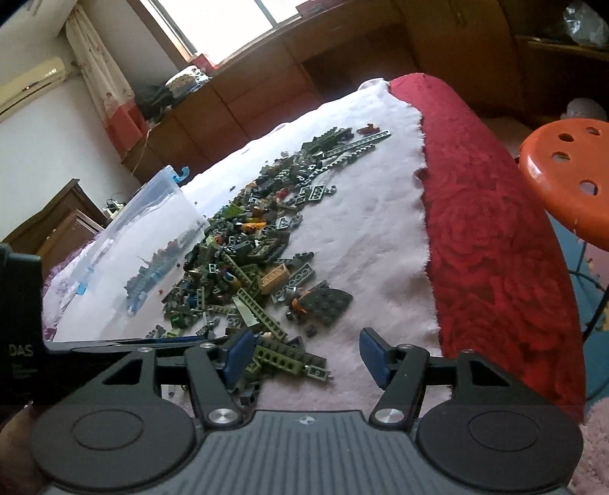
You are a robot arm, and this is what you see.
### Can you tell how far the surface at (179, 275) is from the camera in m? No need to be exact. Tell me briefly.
Maybe 0.43 metres.

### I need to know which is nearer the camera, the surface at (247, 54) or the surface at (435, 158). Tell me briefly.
The surface at (435, 158), by the look of it.

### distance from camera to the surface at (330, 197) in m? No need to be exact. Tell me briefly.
Roughly 0.34 metres.

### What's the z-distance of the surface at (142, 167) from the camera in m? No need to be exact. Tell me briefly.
The depth is 1.92 metres.

